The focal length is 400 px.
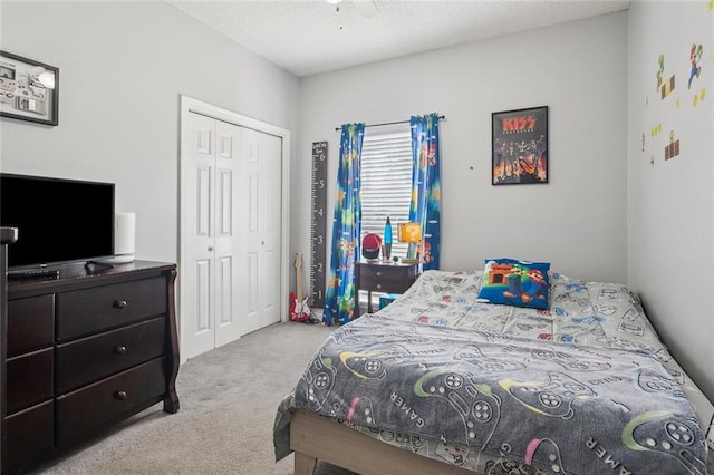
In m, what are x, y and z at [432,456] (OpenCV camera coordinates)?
(0.26, 0.76, 1.40)

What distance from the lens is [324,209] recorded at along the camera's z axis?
4355 millimetres

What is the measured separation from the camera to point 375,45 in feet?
12.0

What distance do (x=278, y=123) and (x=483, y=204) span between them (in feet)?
7.34

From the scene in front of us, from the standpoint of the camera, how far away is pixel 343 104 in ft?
13.9

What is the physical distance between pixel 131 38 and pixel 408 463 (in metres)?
3.07

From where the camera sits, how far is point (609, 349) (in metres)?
1.79

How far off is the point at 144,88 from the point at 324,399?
2.53m

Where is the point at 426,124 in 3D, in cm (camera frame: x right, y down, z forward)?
(65, -106, 376)

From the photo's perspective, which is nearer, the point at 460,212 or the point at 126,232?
the point at 126,232

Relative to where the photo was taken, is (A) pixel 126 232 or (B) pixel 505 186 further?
(B) pixel 505 186

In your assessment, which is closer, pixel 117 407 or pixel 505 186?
pixel 117 407

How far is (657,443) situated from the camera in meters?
1.11

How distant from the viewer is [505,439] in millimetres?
1273

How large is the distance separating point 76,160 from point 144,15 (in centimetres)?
119

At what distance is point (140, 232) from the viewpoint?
283cm

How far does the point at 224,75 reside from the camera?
352 cm

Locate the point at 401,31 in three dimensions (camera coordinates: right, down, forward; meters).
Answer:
(0.37, -1.75, 3.42)

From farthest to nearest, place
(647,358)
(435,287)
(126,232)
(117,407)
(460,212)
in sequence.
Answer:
(460,212), (435,287), (126,232), (117,407), (647,358)

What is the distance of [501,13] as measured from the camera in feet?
10.3

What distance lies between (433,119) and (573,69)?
118 centimetres

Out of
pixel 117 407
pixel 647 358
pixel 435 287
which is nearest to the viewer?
pixel 647 358

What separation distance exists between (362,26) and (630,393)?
10.3 ft
